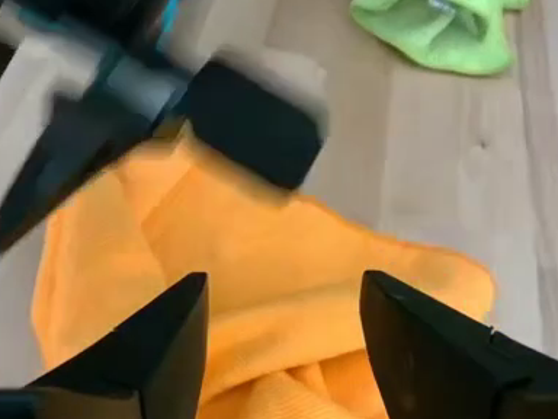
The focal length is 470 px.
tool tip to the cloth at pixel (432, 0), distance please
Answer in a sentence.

The cloth at pixel (432, 0) lies roughly 31.1cm from the fingertips.

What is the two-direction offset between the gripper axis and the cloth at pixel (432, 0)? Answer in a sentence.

The alignment correction needed for the cloth at pixel (432, 0) in the gripper's own frame is 12.7cm to the right and 8.7cm up.

